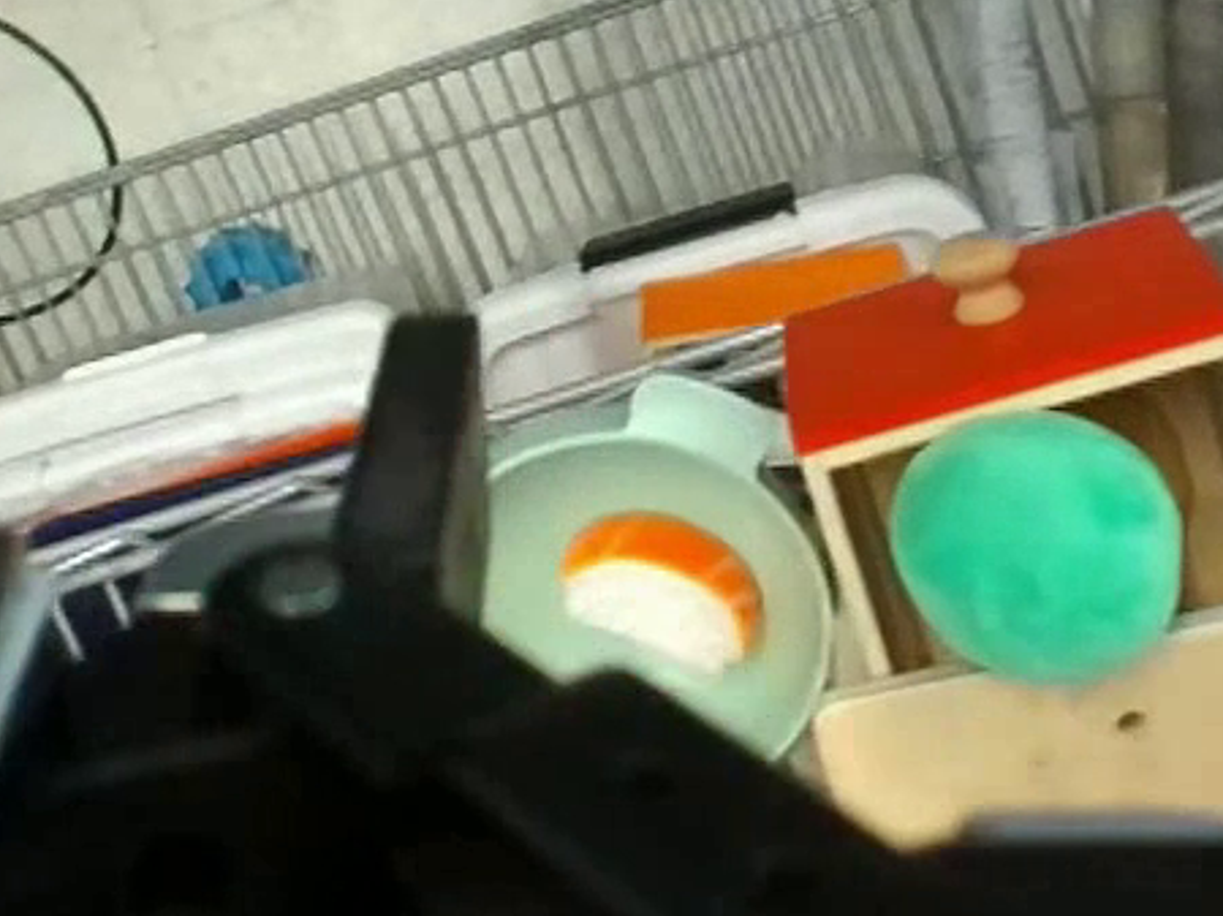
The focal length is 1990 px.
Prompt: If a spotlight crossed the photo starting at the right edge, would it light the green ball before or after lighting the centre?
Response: Before.

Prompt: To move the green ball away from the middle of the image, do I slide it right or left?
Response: Right.

